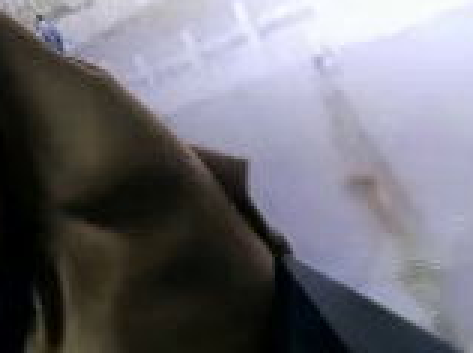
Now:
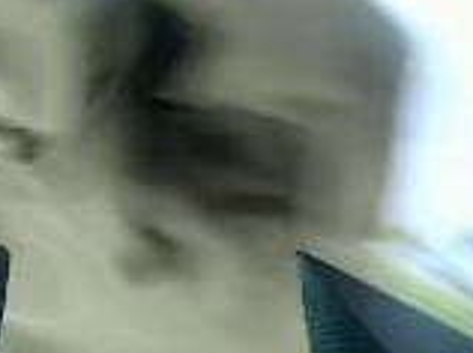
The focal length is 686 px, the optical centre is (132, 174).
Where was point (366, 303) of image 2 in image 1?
on the gripper
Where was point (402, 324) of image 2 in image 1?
on the gripper
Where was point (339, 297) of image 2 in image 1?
on the gripper
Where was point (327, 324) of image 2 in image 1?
on the gripper
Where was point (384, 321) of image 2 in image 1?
on the gripper
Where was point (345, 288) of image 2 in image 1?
on the gripper
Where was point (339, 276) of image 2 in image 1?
on the gripper
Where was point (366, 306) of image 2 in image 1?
on the gripper
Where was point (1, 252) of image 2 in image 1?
on the gripper
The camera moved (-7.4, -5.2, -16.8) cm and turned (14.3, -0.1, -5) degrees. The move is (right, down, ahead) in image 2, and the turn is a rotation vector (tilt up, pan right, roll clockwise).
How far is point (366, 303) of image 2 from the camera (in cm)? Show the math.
In image 1: it moves with the camera, so can't triangulate
Depth ≈ 13.2 cm
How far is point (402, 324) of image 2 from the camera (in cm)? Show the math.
In image 1: it moves with the camera, so can't triangulate
Depth ≈ 12.1 cm
